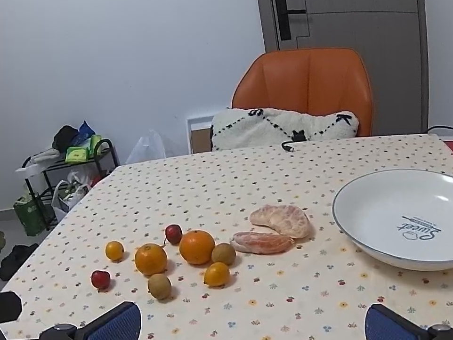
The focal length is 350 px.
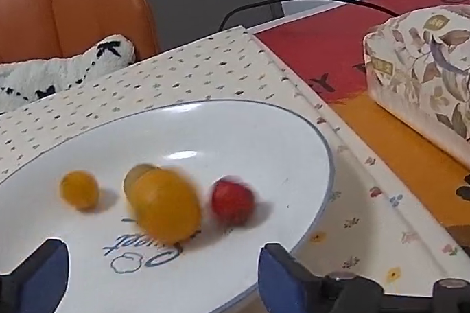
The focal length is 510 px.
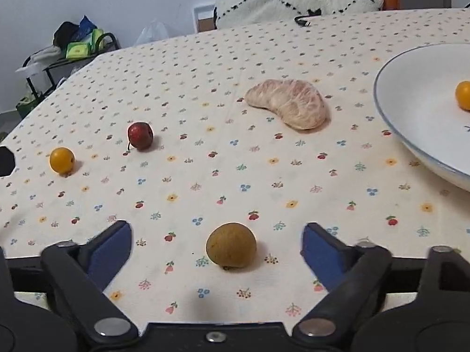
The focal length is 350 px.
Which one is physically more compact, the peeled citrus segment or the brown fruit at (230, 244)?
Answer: the brown fruit
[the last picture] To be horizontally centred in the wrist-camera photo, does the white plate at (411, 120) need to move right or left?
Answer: left
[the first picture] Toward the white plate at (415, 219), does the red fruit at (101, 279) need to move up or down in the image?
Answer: up
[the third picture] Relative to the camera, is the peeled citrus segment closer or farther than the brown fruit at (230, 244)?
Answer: farther
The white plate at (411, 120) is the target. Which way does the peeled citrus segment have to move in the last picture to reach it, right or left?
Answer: right
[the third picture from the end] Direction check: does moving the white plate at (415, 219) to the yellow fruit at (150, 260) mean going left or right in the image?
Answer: left
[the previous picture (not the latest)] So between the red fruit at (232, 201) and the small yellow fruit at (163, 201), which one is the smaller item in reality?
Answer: the red fruit
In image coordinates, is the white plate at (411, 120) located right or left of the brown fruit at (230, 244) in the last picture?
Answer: right
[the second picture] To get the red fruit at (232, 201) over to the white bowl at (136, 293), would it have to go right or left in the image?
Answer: left
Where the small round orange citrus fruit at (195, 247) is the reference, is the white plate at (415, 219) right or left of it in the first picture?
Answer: right
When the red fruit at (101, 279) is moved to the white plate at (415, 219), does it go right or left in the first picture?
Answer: right
